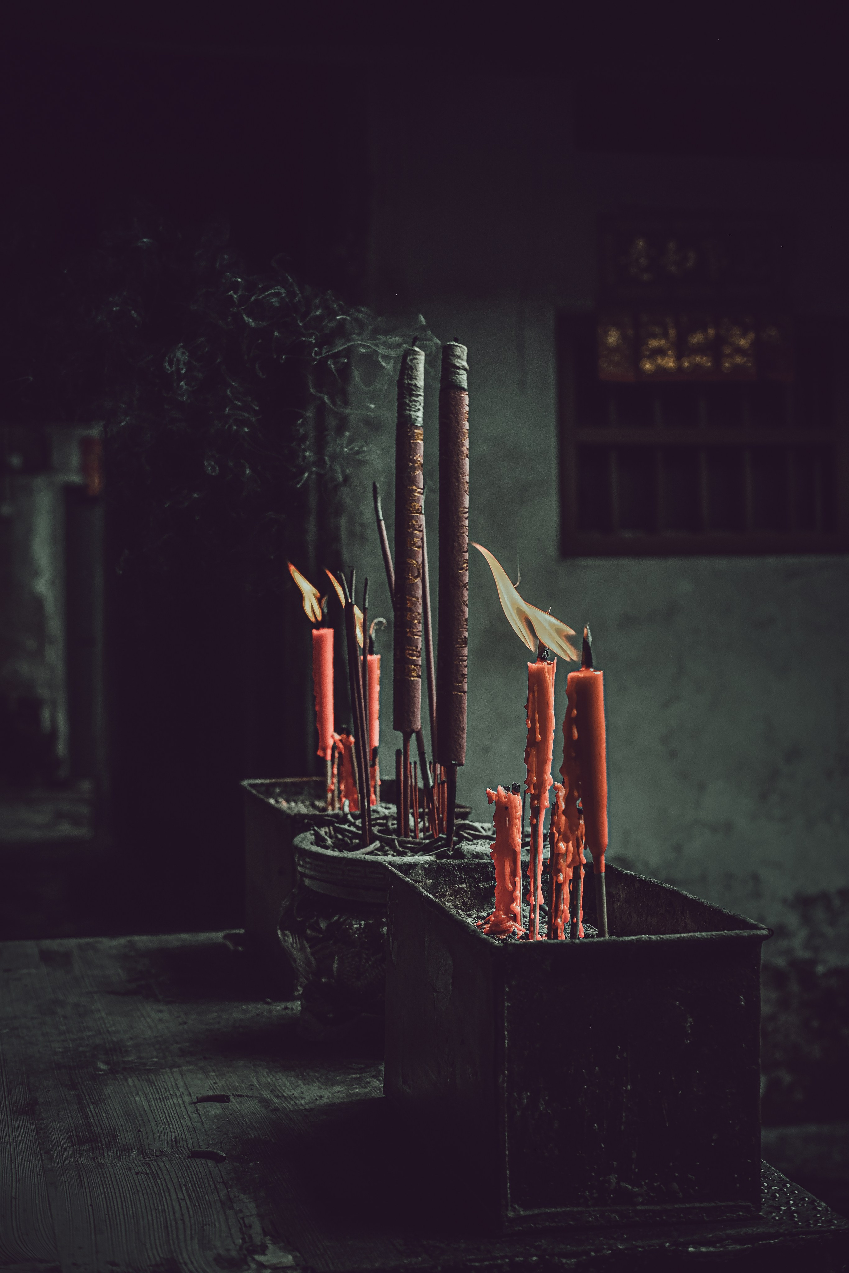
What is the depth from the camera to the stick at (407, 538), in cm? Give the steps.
Edge pixels: (410, 347), (407, 731)
True size across the line of sight: about 33.2 cm
Size in pixels = sqrt((410 - 407)^2 + (731 - 347)^2) = 384 px
Focal length: about 1880 px
Depth = focal length * true size / size in pixels = 1880 * 33.2 / 384 = 162.5 cm
